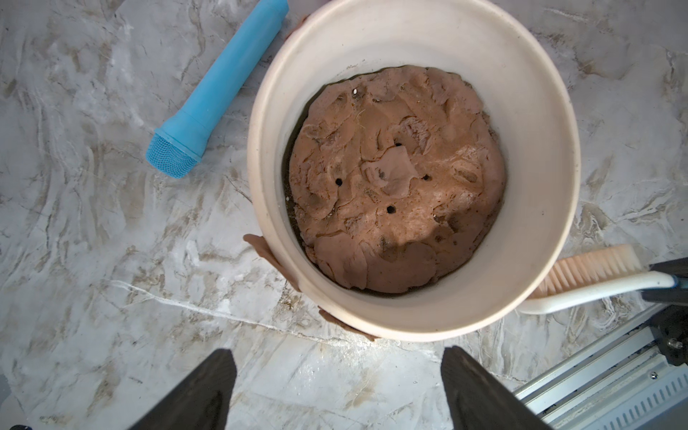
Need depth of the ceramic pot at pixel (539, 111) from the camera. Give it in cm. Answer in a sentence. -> In camera coordinates, the ceramic pot at pixel (539, 111) has a depth of 15.7 cm.
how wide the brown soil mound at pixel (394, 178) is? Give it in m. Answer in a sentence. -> The real width of the brown soil mound at pixel (394, 178) is roughly 0.171 m.
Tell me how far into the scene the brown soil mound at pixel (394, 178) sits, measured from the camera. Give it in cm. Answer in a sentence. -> In camera coordinates, the brown soil mound at pixel (394, 178) has a depth of 19.6 cm.
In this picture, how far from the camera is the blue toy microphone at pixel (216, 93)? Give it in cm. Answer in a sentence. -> The blue toy microphone at pixel (216, 93) lies at roughly 26.9 cm from the camera.
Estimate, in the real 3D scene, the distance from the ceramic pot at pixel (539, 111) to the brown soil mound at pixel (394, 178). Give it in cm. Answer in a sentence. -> The distance from the ceramic pot at pixel (539, 111) to the brown soil mound at pixel (394, 178) is 10.1 cm.
